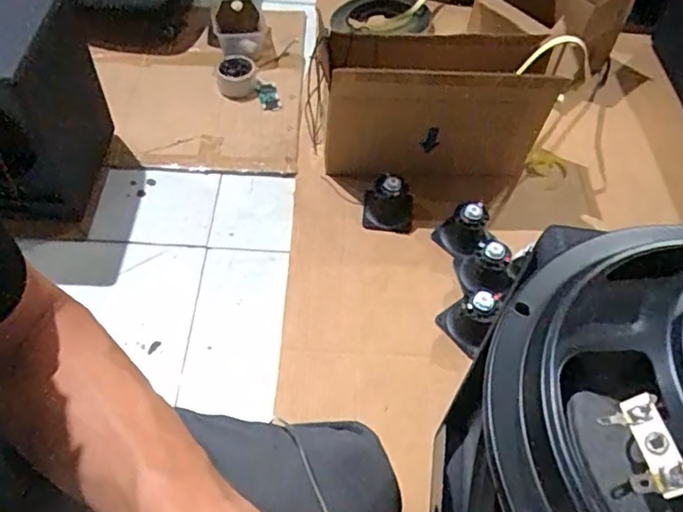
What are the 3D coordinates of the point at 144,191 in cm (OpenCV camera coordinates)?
(-36.2, -11.9, 107.0)

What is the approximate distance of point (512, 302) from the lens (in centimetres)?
25.0

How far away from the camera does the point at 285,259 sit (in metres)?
1.006

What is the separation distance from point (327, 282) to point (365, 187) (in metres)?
0.204

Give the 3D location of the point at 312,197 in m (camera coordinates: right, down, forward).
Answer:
(-0.054, -0.109, 1.093)

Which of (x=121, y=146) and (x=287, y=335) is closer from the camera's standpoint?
(x=287, y=335)

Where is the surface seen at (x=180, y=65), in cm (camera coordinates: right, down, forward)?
(-34.6, -41.2, 125.5)

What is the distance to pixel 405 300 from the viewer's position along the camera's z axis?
977 mm

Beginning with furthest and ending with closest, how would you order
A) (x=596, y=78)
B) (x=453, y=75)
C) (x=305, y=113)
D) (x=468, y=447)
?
(x=596, y=78) → (x=305, y=113) → (x=453, y=75) → (x=468, y=447)

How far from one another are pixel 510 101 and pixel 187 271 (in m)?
0.611

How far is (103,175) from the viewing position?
107.5 cm

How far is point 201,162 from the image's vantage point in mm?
1118

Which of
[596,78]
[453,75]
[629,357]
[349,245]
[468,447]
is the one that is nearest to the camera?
[629,357]

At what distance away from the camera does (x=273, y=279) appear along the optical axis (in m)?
0.979

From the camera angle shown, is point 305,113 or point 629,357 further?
point 305,113

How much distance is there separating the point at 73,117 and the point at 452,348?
0.832 metres

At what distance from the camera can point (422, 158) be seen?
1.139 m

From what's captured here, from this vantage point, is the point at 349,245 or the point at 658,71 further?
the point at 658,71

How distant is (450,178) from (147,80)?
690 millimetres

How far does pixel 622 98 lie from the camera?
1323 mm

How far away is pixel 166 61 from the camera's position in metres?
1.278

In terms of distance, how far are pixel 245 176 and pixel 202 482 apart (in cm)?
86.2

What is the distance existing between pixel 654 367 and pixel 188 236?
35.85 inches
